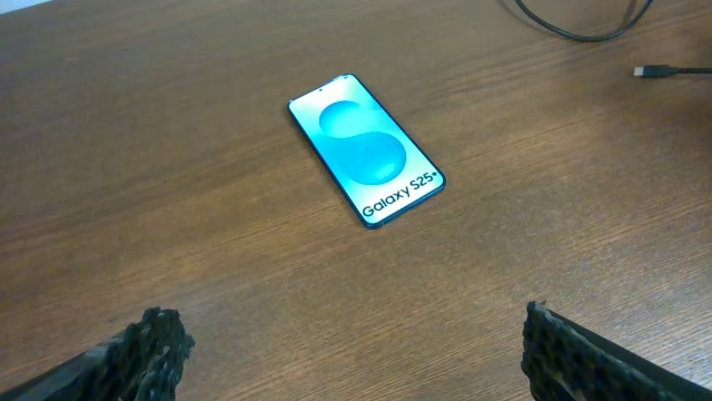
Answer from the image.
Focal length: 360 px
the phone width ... 7 cm
